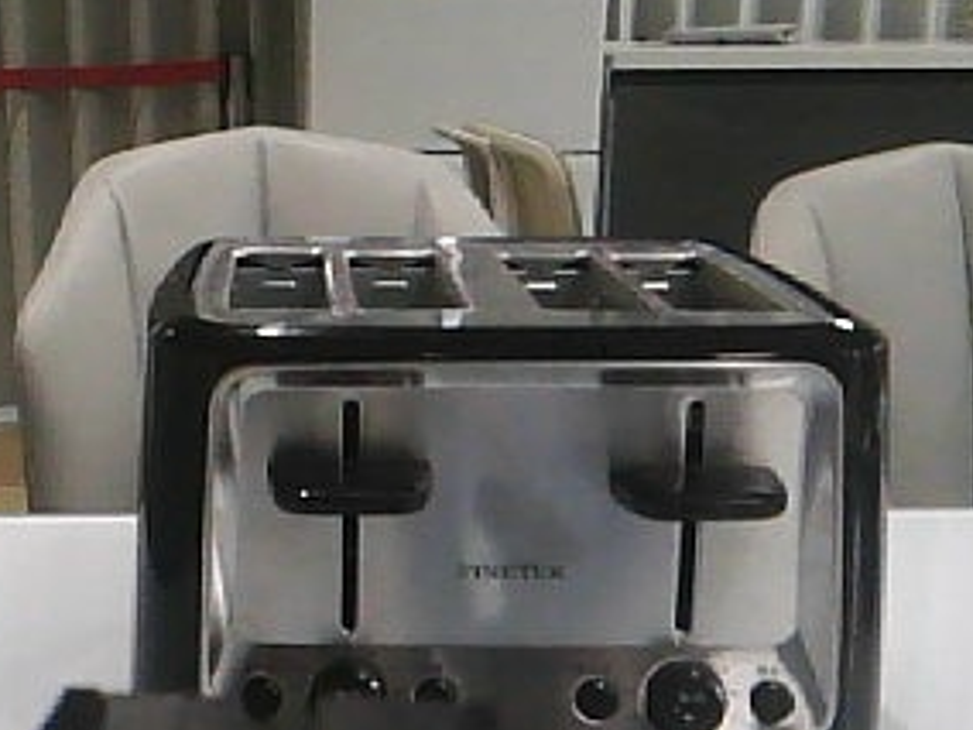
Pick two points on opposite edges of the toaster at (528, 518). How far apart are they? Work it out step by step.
Real size: about 24.8 cm
Opposite edges: (142, 509), (878, 528)
Size in the image = sqrt((878 - 142)^2 + (528 - 509)^2) = 736 px
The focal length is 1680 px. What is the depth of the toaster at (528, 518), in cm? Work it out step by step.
Depth = focal length * real size / size in the image = 1680 * 24.8 / 736 = 56.6 cm
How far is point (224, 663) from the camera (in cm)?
57.8
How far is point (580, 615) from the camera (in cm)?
57.4
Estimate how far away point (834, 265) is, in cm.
137.0
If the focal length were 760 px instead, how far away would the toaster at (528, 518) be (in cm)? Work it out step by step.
Depth = focal length * real size / size in the image = 760 * 24.8 / 736 = 25.6 cm
